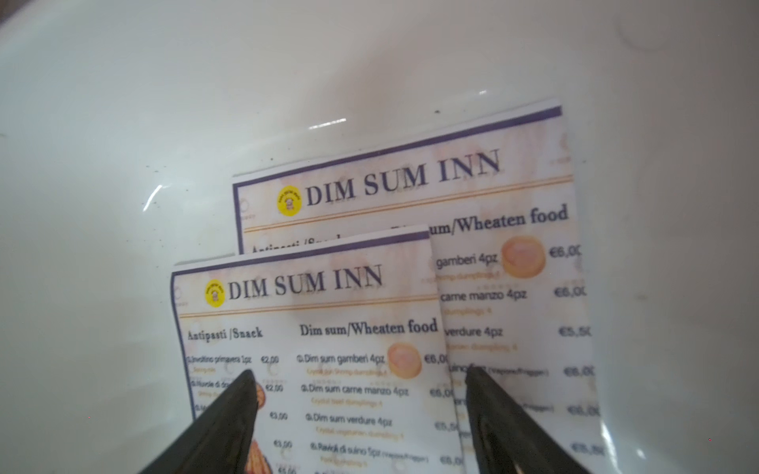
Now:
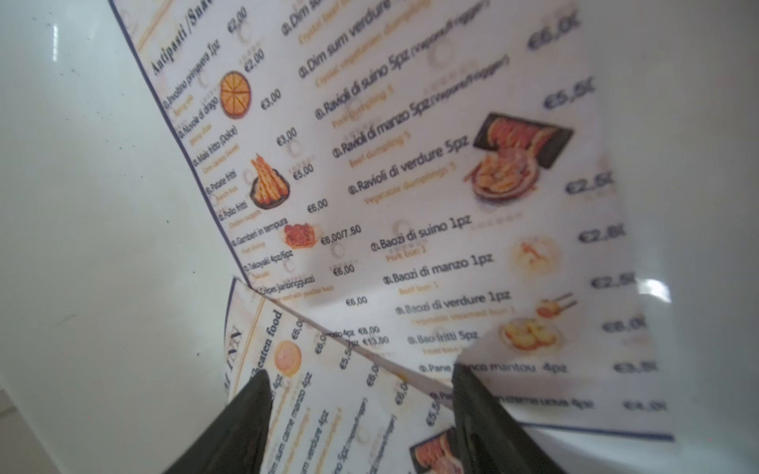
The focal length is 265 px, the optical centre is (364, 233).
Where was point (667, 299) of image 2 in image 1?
out of view
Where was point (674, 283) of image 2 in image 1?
out of view
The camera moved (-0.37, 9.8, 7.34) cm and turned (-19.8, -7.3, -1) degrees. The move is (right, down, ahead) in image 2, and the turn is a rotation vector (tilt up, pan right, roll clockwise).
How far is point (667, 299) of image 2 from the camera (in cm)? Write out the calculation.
In image 1: out of view, so can't triangulate
Estimated depth ≈ 6.1 cm
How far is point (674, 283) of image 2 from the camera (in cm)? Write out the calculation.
In image 1: out of view, so can't triangulate
Estimated depth ≈ 6.0 cm
